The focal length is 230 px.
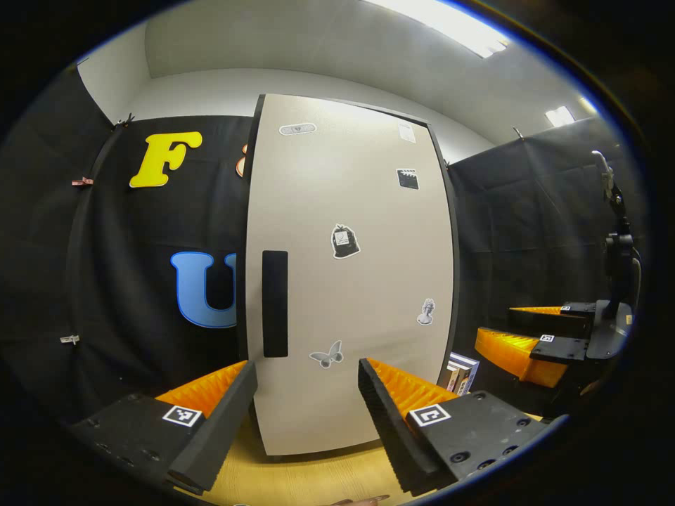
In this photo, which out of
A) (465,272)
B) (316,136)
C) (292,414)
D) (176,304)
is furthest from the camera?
(465,272)

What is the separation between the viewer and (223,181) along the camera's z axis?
2.408ft

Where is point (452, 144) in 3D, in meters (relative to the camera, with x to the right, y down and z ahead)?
(0.951, -0.966, 1.435)

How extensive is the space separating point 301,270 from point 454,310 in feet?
0.976

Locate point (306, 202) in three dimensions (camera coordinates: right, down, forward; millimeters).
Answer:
(-42, -83, 312)

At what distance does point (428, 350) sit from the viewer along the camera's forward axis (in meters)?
0.350

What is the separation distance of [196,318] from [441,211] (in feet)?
2.648

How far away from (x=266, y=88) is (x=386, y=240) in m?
1.247

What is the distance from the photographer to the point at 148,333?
21.88 inches

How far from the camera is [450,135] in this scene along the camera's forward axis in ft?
4.775

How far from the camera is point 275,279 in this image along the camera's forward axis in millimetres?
285

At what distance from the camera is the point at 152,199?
615 mm

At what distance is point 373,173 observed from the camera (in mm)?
352

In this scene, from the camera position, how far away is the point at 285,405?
0.871 feet

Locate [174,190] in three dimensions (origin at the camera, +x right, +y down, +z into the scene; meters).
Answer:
(-0.602, -0.275, 0.656)

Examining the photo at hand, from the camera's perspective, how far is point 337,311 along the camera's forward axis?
30.8 cm

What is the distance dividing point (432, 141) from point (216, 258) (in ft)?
2.477

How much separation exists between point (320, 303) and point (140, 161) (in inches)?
38.58

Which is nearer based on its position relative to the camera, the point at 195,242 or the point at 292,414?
the point at 292,414

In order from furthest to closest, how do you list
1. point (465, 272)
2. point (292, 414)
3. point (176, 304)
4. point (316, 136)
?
point (465, 272) → point (176, 304) → point (316, 136) → point (292, 414)

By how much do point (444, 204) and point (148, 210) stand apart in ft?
3.063

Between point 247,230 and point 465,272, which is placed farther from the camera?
point 465,272
